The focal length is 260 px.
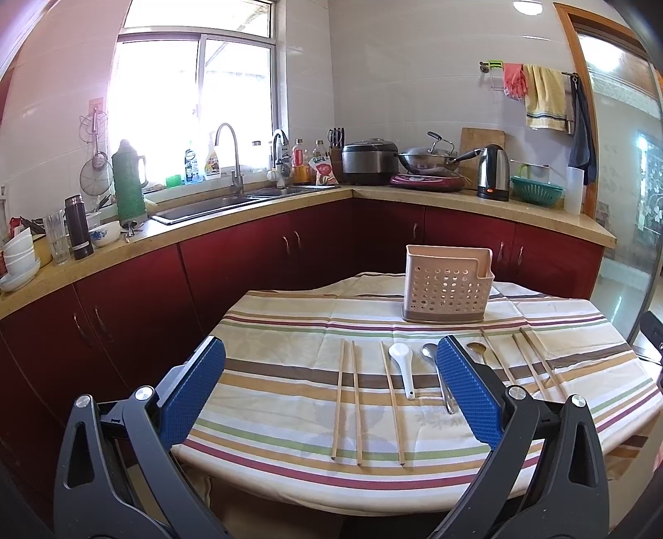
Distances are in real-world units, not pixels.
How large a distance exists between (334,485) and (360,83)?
2.020 m

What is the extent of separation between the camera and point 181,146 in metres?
1.075

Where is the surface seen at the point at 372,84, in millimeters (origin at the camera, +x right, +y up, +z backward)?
(279, 1263, -1422)

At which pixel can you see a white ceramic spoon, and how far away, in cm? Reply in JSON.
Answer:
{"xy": [403, 365], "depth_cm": 37.5}

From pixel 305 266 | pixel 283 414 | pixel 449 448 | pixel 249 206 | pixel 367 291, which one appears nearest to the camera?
pixel 449 448

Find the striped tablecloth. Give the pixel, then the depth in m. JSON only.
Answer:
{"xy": [282, 365], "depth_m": 0.409}

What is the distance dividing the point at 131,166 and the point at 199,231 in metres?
0.452

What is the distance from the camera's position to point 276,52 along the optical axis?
1277 millimetres

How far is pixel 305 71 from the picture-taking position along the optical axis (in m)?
1.406

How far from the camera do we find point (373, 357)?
420mm

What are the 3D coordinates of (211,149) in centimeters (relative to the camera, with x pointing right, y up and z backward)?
(-65.3, 63.9, -116.3)

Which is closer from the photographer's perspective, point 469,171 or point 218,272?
point 218,272

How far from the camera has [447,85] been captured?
3.633 feet

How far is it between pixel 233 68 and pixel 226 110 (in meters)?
0.323

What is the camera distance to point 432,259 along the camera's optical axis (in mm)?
444

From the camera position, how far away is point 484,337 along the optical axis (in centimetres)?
42.9

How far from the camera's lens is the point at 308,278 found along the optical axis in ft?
3.433

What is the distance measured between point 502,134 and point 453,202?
2.243 ft

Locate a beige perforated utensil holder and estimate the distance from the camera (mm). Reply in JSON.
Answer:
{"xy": [448, 286], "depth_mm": 457}

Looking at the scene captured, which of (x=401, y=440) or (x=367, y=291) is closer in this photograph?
(x=401, y=440)
